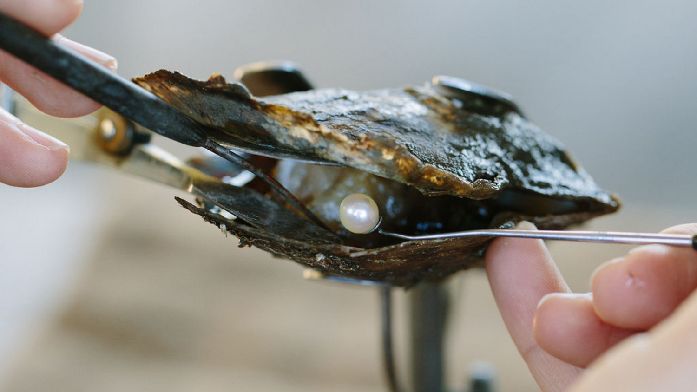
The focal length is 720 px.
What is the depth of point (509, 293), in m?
0.146
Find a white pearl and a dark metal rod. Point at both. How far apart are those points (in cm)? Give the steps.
White pearl: at (359, 213), depth ≈ 12.9 cm
Dark metal rod: at (266, 178), depth ≈ 13.1 cm
Difference across the image ≈ 1.8 cm
Depth difference = 13.1 - 12.9 = 0.2 cm
Total distance = √(difference across the image² + depth difference²) = √(1.8² + 0.2²) = 1.8 cm
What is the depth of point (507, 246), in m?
0.144
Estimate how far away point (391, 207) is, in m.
0.144
